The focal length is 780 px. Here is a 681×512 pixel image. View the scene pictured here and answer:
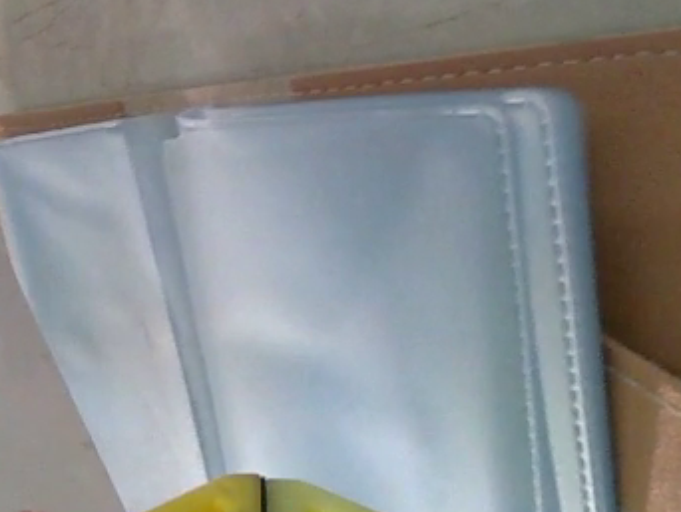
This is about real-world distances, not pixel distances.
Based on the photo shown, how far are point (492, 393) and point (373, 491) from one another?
0.094 ft

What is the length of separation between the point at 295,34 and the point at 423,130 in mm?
38

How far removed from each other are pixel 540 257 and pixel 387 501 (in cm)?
4.5

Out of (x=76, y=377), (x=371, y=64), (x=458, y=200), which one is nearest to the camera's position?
(x=458, y=200)

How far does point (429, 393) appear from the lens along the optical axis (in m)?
0.099

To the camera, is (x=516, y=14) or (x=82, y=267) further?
(x=82, y=267)

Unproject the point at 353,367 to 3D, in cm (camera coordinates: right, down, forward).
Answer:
(0.2, 1.5, 10.6)

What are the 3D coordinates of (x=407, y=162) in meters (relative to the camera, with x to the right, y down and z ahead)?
(0.007, -0.011, 0.089)

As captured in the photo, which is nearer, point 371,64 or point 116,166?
point 371,64

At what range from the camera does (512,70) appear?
0.097m

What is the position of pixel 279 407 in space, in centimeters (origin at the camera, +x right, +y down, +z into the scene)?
(-0.9, 2.3, 12.0)

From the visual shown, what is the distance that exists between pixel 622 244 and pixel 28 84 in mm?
129

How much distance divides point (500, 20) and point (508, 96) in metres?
0.019

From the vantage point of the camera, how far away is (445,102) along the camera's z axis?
0.284ft

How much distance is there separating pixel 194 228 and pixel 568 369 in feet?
0.199

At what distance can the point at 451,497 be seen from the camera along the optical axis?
0.335ft

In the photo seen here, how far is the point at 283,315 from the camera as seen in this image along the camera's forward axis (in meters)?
0.113

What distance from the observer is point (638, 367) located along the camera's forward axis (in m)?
0.087

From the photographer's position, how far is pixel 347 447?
4.42 inches

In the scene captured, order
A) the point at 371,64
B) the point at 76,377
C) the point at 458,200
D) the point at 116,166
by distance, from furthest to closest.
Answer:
1. the point at 76,377
2. the point at 116,166
3. the point at 371,64
4. the point at 458,200

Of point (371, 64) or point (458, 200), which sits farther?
point (371, 64)

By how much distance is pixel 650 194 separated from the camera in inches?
3.57

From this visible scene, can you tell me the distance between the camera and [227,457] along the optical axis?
13.7 cm
